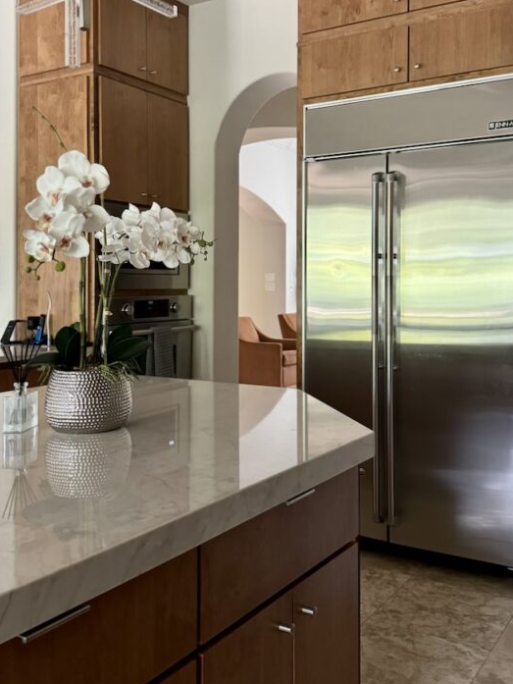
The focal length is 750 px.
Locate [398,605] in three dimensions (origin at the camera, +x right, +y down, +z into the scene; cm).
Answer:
(55, 100, 294)

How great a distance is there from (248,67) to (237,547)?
3612 millimetres

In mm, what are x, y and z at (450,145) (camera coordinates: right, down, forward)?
(825, -832, 3091)

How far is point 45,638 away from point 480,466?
8.17ft

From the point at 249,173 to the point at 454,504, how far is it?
755 centimetres

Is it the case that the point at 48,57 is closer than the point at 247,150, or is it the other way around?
the point at 48,57

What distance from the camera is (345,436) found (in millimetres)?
1628

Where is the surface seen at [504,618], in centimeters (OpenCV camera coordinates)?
(91, 101, 282)

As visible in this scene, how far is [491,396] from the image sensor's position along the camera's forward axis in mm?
3065

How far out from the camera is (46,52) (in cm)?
422

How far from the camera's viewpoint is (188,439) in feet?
5.28

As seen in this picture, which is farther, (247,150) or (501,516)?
(247,150)

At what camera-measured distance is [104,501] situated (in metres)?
1.16

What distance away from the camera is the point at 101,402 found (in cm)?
162

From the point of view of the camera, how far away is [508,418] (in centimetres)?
303

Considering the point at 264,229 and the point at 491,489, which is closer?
the point at 491,489

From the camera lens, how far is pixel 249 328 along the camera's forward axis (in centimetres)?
908

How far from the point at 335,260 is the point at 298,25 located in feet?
3.84

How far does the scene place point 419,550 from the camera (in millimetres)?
3391

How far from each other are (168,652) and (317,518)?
18.2 inches

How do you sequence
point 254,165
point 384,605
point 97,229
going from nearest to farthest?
1. point 97,229
2. point 384,605
3. point 254,165

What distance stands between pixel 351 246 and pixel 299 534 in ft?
6.93

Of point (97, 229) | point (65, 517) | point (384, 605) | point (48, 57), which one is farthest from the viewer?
point (48, 57)
